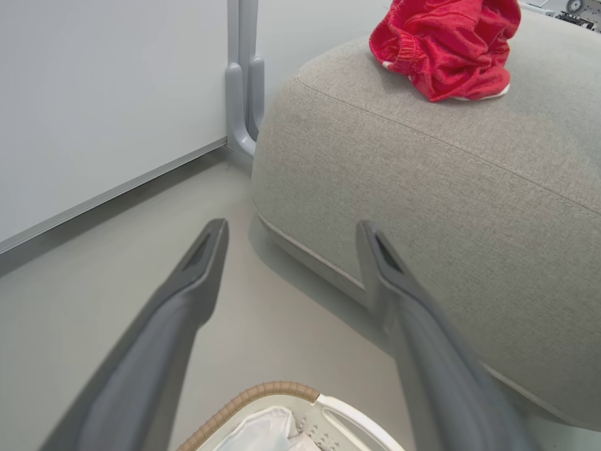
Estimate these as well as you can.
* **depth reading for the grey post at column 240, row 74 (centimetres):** 63
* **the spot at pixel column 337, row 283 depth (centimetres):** 49
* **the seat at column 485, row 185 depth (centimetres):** 31
